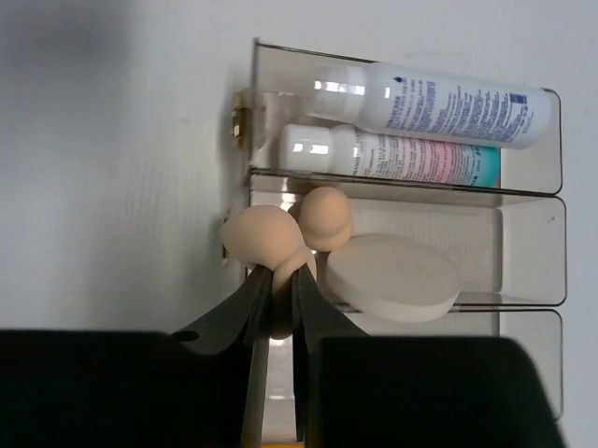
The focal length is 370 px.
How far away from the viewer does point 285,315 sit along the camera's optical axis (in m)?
0.13

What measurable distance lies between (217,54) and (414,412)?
0.30 meters

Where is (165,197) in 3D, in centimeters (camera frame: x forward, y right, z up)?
(26.4, -9.7, 2.3)

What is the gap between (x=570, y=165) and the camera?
334 mm

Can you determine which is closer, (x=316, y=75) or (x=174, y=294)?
(x=316, y=75)

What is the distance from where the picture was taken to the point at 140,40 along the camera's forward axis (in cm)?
26.6

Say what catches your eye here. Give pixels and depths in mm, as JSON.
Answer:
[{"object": "round cream puff", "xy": [392, 276], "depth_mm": 232}, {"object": "beige egg-shaped sponge", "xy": [266, 238], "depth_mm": 132}]

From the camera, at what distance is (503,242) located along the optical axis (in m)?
0.32

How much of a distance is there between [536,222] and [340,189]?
0.20 metres

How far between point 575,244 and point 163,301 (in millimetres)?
359

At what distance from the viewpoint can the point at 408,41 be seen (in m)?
0.31

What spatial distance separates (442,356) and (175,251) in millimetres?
252

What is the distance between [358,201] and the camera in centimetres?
29.2

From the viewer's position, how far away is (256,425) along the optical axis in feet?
0.34

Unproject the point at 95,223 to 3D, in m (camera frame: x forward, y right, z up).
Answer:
(0.254, -0.142, 0.004)

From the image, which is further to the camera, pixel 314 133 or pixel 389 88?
pixel 314 133

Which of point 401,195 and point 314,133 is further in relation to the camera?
point 401,195

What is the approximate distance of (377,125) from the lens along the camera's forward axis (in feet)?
0.76
